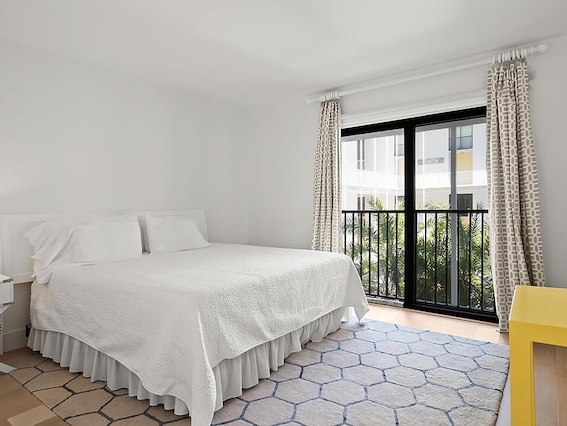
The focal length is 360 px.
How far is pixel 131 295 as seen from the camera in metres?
2.04

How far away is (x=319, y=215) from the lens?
4.07 metres

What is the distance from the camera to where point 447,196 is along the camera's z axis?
3763 mm

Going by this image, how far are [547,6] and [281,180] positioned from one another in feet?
9.88

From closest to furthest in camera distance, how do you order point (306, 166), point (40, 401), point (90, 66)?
point (40, 401) → point (90, 66) → point (306, 166)

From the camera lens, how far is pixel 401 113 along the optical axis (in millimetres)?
3572

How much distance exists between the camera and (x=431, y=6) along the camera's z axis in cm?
235

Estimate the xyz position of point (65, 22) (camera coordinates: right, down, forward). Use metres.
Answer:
(-1.53, -1.34, 2.57)

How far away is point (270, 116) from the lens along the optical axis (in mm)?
4631

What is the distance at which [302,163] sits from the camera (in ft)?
14.3

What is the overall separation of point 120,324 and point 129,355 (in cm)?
18

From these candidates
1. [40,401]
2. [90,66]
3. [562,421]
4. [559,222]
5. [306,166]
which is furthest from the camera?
[306,166]

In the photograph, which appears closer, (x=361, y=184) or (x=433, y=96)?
(x=433, y=96)

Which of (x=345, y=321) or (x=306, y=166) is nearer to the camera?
(x=345, y=321)

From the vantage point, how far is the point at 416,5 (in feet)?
7.67

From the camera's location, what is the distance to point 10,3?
234cm

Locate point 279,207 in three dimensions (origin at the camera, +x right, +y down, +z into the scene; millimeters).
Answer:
(-47, -77, 4576)

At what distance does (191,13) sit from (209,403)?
2393 mm

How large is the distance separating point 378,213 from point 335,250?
0.70 m

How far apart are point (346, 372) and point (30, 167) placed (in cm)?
290

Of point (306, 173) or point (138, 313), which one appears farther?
point (306, 173)

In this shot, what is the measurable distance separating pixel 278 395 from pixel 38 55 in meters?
3.23

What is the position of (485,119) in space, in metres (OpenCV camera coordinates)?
(1.93, -0.89, 3.33)
